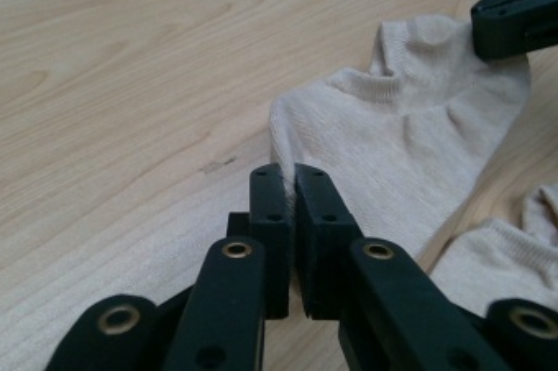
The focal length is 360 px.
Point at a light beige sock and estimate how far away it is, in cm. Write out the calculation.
Position in the image: (399, 127)
Edge pixels: (328, 79), (478, 173)
Span in the image = √((478 − 328)² + (173 − 79)²) = 177 px
Actual span ≈ 8.2 cm
Depth = focal length × actual span / span in the image = 360 × 8.2 / 177 = 16.7 cm
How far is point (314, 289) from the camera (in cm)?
8.0
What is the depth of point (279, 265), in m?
0.080
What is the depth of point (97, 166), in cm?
16.8
